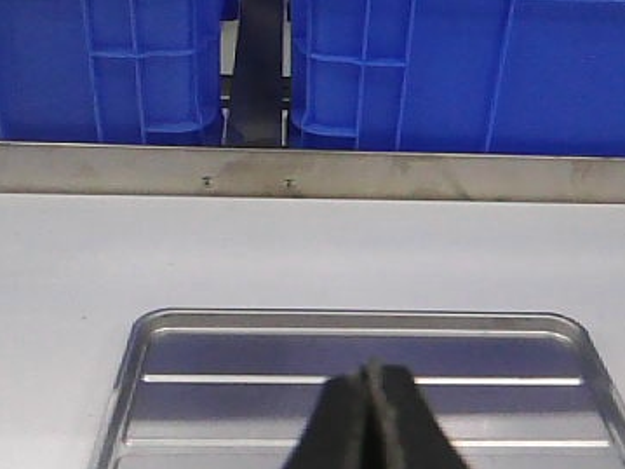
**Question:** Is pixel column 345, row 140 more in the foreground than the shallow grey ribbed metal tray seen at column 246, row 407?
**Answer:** No.

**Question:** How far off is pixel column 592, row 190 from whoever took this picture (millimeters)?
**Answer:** Roughly 605 millimeters from the viewpoint.

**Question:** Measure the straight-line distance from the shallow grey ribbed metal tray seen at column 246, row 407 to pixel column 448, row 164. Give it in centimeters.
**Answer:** My estimate is 26.2 centimeters.

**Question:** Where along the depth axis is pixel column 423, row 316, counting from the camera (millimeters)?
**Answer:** Somewhere near 464 millimeters.

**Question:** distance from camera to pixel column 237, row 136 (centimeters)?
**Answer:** Its depth is about 59.5 centimeters.

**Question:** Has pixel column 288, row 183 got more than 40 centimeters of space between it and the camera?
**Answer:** Yes.

